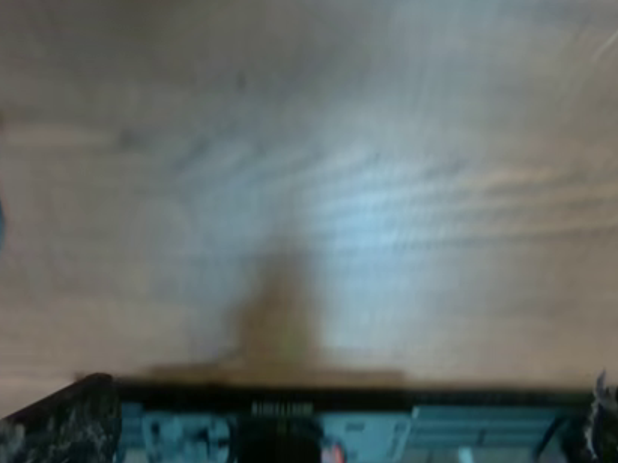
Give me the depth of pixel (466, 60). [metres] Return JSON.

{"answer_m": 0.238}

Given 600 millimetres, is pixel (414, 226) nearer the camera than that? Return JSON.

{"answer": true}

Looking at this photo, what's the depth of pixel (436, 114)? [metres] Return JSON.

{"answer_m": 0.255}

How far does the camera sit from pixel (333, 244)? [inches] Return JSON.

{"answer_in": 12.0}

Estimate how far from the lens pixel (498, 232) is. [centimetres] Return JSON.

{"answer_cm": 29.9}

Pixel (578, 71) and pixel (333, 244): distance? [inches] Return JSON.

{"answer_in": 6.6}

